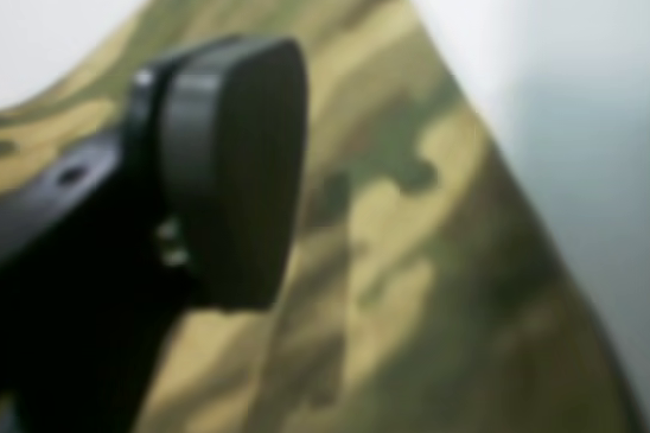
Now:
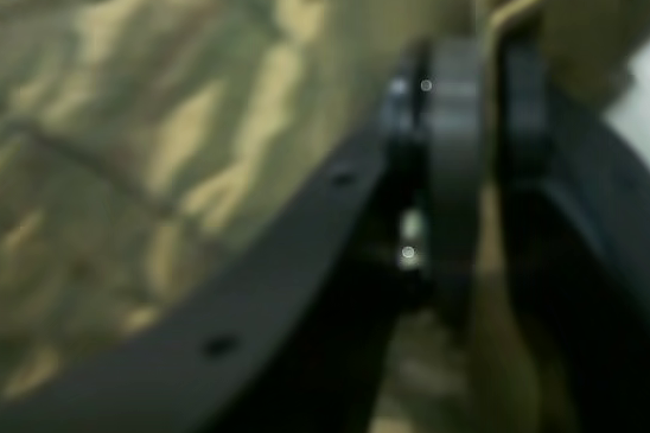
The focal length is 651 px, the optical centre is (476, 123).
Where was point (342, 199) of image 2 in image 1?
on the gripper
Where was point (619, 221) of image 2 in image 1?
on the gripper
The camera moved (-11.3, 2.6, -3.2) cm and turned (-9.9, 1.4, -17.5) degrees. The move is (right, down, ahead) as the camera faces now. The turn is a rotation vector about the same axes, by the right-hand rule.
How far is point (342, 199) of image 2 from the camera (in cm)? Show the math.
Match in image 1: it moves with the camera, so can't triangulate
Depth ≈ 8.2 cm
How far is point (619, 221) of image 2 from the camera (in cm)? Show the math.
Match in image 1: it moves with the camera, so can't triangulate
Depth ≈ 7.5 cm
